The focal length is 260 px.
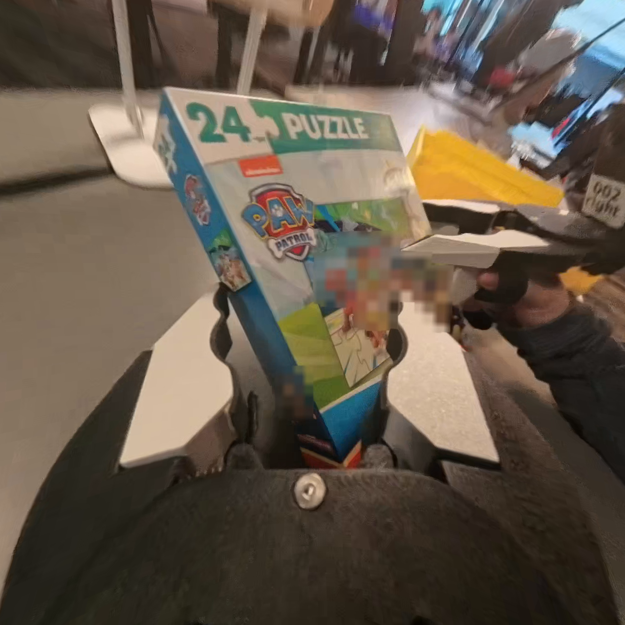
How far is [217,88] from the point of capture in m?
2.147

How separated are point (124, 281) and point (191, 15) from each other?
498.3 centimetres

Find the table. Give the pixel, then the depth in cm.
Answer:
(67, 270), 19.1 cm

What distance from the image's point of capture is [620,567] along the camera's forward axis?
0.191 m

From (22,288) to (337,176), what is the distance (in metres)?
0.216

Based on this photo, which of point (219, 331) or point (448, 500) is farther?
point (219, 331)

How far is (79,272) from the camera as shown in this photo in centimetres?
19.4

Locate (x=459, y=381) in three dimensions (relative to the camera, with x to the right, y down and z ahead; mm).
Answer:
(44, 21, 78)

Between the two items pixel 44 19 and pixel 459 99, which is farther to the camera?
pixel 44 19

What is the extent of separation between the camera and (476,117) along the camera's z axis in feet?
3.749

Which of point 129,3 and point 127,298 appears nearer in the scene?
point 127,298

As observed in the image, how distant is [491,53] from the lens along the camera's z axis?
8.812ft

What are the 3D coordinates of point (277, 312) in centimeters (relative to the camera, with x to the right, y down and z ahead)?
(-1.5, 0.0, 11.2)

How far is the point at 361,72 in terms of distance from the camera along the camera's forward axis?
324.7 centimetres

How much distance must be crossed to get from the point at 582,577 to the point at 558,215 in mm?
265

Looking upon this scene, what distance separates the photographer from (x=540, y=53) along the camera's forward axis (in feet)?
4.459

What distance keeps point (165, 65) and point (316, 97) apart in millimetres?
2386

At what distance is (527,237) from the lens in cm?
19.4

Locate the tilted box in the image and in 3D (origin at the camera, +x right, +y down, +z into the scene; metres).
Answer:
(294, 216), at (-0.008, -0.045, 0.123)
